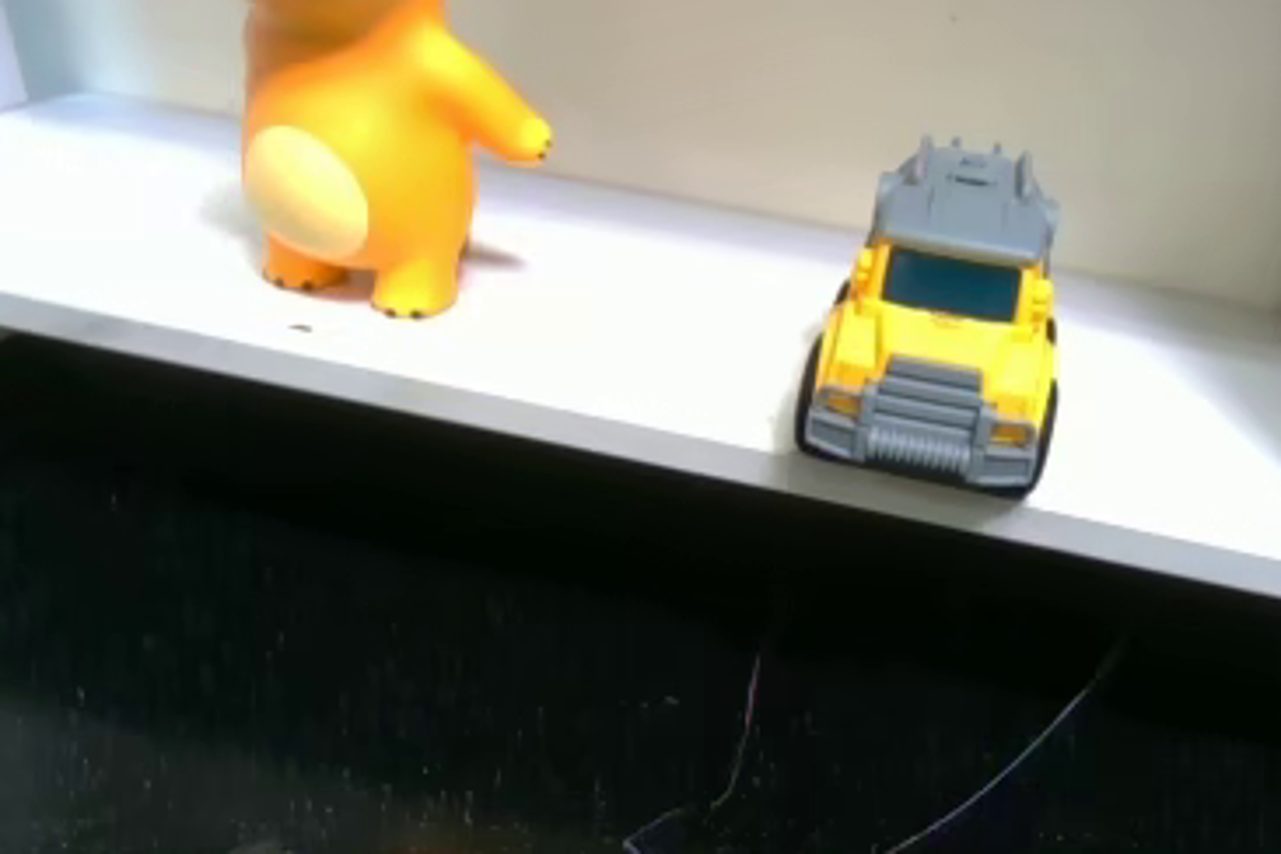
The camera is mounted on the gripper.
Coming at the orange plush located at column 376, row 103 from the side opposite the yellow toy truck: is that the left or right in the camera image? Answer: left
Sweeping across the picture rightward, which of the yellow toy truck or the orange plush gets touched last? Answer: the yellow toy truck
